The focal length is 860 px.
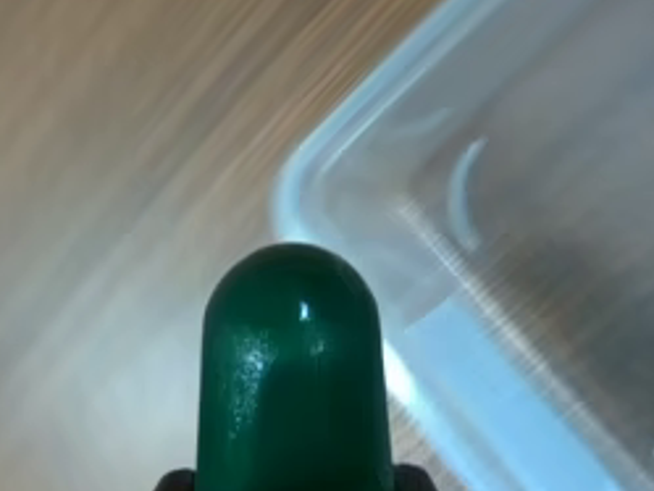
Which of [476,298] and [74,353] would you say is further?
[74,353]

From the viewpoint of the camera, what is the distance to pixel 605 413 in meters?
0.30

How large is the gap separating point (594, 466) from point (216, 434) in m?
0.24

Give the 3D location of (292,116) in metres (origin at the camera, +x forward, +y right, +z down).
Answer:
(0.321, -0.013, -0.049)

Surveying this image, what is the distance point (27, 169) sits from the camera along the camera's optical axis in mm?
360

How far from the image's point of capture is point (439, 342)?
0.31m

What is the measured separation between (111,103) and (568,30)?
180 millimetres

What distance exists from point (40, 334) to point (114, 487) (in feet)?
0.23

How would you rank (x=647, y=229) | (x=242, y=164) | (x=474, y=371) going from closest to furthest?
(x=647, y=229) < (x=474, y=371) < (x=242, y=164)

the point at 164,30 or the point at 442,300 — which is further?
the point at 164,30

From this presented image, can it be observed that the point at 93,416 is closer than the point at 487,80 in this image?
No

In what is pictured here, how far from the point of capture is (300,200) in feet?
1.06

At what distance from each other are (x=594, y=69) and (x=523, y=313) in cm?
8.7

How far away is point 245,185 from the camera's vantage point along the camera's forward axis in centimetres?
33.0

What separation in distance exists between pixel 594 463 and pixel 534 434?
2.2cm

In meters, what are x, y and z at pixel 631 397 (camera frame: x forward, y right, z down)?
(0.293, 0.103, 0.051)

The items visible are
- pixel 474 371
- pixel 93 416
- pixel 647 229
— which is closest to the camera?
pixel 647 229

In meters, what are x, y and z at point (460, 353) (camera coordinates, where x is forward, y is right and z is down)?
(0.310, 0.048, 0.038)

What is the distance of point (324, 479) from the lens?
8.4cm

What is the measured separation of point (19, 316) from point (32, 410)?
41 mm

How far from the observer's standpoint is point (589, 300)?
294 mm

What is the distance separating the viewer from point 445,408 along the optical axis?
0.31m

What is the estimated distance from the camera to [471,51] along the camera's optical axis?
0.979 feet
